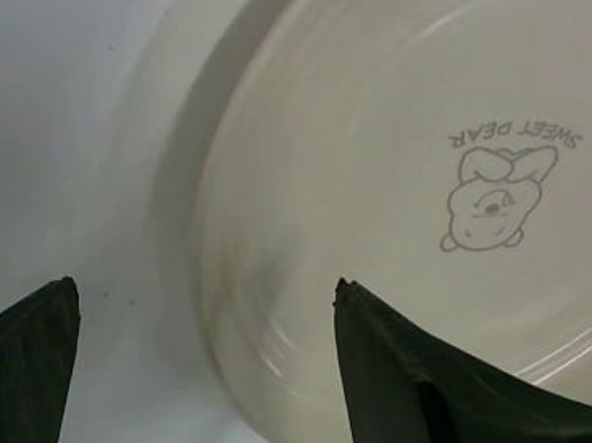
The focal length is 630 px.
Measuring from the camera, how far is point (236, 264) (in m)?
0.176

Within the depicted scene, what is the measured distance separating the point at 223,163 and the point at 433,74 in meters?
0.060

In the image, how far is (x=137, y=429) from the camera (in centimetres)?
20.4

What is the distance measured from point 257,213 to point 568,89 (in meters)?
0.096

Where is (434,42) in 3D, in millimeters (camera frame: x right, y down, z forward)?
(35, -46, 167)

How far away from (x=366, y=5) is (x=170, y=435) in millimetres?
149

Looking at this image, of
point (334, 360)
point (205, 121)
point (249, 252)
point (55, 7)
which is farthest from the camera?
point (334, 360)

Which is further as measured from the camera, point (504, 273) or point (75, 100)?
point (504, 273)

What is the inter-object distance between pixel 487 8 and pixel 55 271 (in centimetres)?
13.2

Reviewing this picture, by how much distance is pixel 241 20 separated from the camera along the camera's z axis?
0.483 feet

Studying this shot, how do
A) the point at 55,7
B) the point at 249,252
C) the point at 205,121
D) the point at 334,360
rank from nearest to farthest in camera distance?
the point at 55,7 < the point at 205,121 < the point at 249,252 < the point at 334,360

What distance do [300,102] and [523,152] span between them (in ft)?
0.243

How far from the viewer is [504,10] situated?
0.168 meters

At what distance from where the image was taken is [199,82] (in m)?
0.152

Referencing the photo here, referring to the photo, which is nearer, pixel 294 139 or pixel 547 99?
pixel 294 139

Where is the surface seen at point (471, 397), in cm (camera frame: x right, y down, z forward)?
(2.2, 2.2, 8.1)

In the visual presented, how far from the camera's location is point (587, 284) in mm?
234

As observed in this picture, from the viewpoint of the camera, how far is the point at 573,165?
204 mm

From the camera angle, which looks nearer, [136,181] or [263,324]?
[136,181]

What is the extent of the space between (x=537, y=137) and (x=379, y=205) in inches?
2.03

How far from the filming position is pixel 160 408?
0.202 m

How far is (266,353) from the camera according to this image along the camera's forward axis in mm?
187

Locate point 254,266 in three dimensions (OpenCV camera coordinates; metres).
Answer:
(-0.012, 0.013, 0.180)
